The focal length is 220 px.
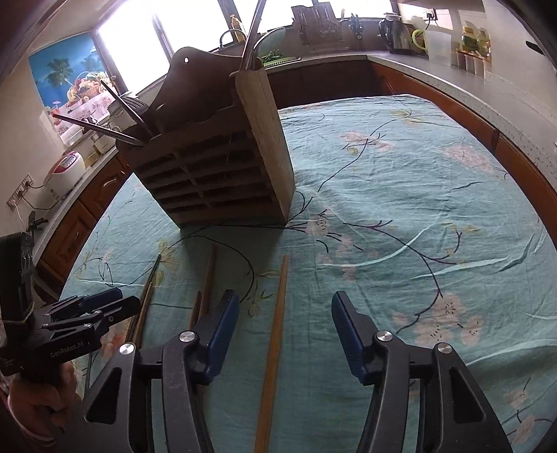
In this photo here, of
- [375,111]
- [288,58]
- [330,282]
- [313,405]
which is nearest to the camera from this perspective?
[313,405]

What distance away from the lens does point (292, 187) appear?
0.209 meters

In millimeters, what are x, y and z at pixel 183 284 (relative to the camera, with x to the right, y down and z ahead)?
(-86, 51, 177)

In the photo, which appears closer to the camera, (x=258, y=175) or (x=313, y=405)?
(x=313, y=405)

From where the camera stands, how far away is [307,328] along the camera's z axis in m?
0.124

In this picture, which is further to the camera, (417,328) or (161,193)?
(161,193)

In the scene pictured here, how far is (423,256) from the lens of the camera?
0.128 meters

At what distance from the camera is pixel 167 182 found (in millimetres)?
179

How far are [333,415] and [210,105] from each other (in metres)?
0.245

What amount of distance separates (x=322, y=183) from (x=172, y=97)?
174mm

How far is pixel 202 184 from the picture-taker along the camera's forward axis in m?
0.174

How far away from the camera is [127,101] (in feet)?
0.529

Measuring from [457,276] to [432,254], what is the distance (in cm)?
2.6

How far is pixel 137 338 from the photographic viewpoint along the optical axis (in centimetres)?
14.8

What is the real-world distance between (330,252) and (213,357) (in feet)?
0.369

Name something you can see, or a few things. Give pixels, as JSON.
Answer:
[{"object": "kettle", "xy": [395, 36]}]

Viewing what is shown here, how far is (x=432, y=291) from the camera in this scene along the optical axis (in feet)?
0.362

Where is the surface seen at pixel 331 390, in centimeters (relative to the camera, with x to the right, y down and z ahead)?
(2.9, 9.2, 9.3)
